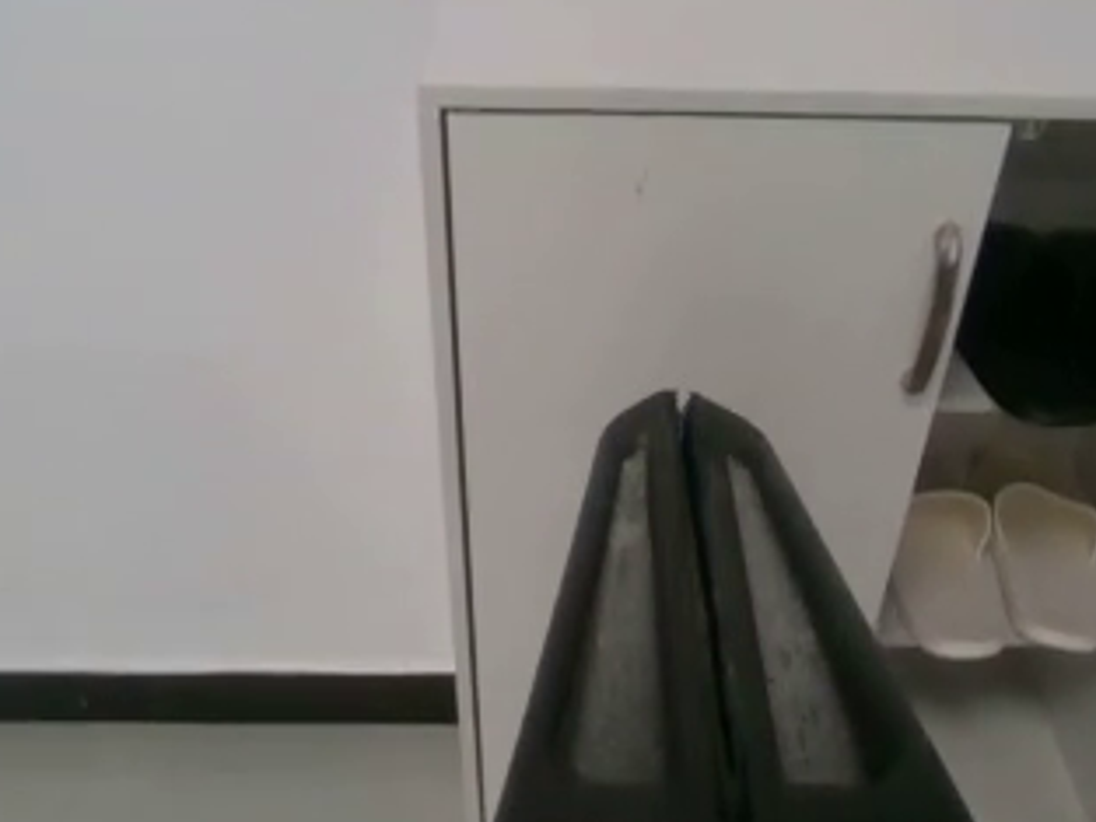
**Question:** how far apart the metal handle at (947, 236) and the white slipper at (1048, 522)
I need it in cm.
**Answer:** 44.7 centimeters

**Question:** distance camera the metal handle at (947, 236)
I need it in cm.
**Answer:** 54.8 centimeters

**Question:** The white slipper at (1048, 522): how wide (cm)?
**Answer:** 7.7 centimeters

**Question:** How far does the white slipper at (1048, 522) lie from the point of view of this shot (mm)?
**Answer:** 920 millimeters

